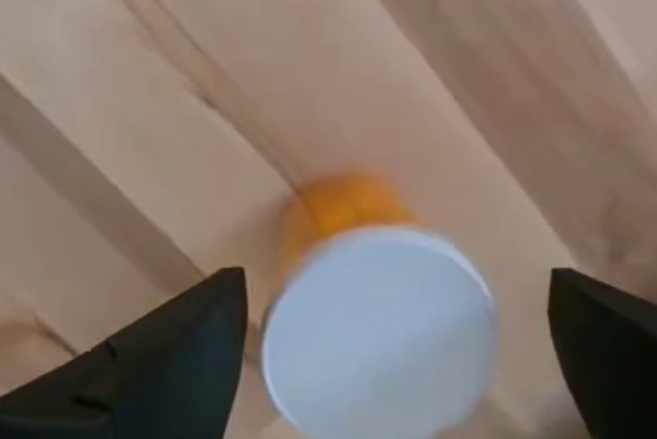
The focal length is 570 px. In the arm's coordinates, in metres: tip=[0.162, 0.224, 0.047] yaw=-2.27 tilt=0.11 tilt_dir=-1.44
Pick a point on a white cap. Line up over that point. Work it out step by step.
White cap: pixel (380, 348)
Going straight down, the gripper lands at: (407, 289)
Offset right in the picture ≈ -0.006 m
Offset up in the picture ≈ -0.009 m
Picture right, in the arm's axes = (cos(yaw), sin(yaw)) = (cos(-2.27), sin(-2.27)) = (-0.644, -0.765)
Picture up, in the arm's axes = (-sin(yaw), cos(yaw)) = (0.765, -0.644)
Move = offset right * picture right + offset up * picture up = -0.006 * (-0.644, -0.765) + (-0.009) * (0.765, -0.644) = (-0.003, 0.010) m
Target = tip + move = (0.162, 0.224) + (-0.003, 0.010) = (0.159, 0.234) m
Distance to move = sqrt((-0.003)^2 + 0.010^2) = 0.010 m
Lined up before moving (within 0.02 m)? 0.010 < 0.02, so yes
